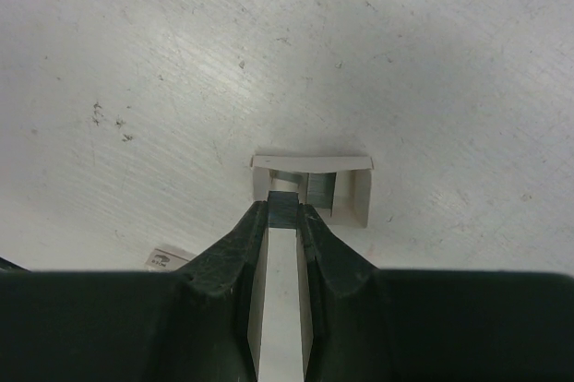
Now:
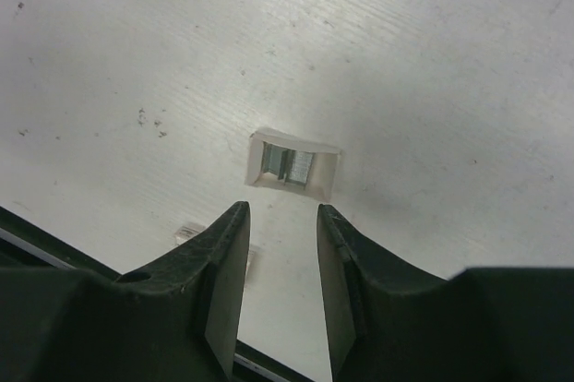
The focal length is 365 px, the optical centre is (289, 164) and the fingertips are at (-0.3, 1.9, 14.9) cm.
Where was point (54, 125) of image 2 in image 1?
out of view
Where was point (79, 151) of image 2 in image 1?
[11, 151]
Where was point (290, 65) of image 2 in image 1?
[309, 60]
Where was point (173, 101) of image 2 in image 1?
[142, 97]
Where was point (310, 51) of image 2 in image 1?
[339, 42]
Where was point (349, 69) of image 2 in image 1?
[390, 72]
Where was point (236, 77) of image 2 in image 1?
[232, 69]
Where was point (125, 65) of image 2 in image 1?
[71, 41]
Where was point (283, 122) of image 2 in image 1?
[295, 135]
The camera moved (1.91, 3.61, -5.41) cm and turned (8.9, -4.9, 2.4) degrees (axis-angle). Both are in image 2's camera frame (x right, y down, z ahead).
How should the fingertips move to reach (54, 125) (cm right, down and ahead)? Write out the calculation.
Same point in image 1: out of view, so can't triangulate
Depth by eye ~ 23.8 cm
Right of the camera ~ -15.5 cm
Down from the camera ~ -2.6 cm
Offset = (right, down, depth) - fingertips = (-15.5, -2.6, 23.8) - (-0.3, 1.9, 14.9) = (-15.2, -4.5, 8.9) cm
If I closed now, would that point be between the fingertips? no
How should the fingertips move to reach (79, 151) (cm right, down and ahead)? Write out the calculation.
Same point in image 1: (11, 151)
Lens distortion: small
Corrected for the turn = (11, 151) rotated by (-8.9, 4.9, -2.4) degrees = (56, 218)
Parallax in y = 218 - 151 = 67 px
Pixels from centre = 218 - 164 = 54 px
Depth = (focal length * move down - pixels from centre * move ahead) / parallax = (365 * 3.61 - 54 * (-5.41)) / 67 = (1317.65 - (-292.14)) / 67 = 1609.79 / 67 = 24.0 cm
Right of the camera ~ -14.0 cm
Down from the camera ~ -0.9 cm
Offset = (right, down, depth) - fingertips = (-14.0, -0.9, 24.0) - (-0.3, 1.9, 14.9) = (-13.7, -2.8, 9.1) cm
If I closed now, would that point be between the fingertips? no
